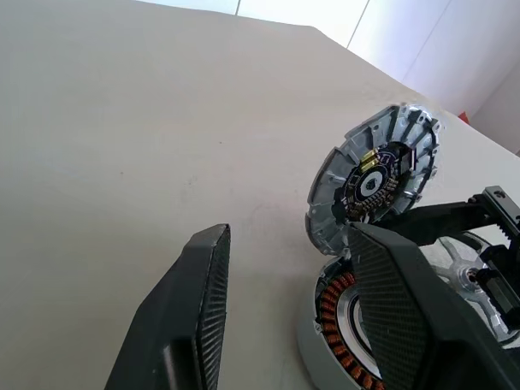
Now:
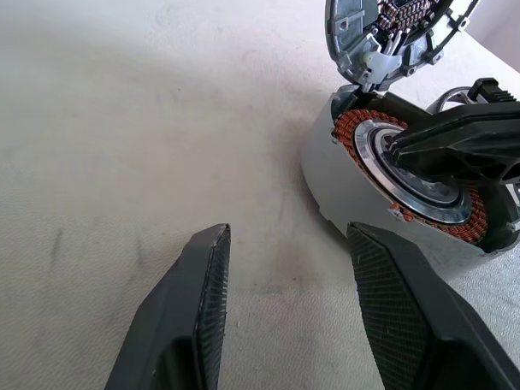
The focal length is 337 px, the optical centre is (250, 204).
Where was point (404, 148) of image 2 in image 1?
hidden
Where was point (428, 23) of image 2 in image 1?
[390, 202]
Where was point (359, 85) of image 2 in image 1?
[341, 257]
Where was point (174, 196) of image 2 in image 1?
hidden
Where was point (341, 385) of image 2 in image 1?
out of view
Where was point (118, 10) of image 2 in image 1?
[152, 197]
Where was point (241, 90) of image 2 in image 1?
[249, 256]
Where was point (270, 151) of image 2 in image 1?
[272, 318]
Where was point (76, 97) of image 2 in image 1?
[126, 298]
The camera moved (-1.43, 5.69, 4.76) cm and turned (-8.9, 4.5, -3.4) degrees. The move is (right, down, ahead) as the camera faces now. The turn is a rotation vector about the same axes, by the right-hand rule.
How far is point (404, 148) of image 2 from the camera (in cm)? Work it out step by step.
Same point in image 1: hidden, so can't triangulate
Depth ≈ 13.0 cm
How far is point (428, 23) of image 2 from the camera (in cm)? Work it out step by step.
Same point in image 1: (390, 202)
Lens distortion: too large to triangulate
Depth ≈ 15.2 cm
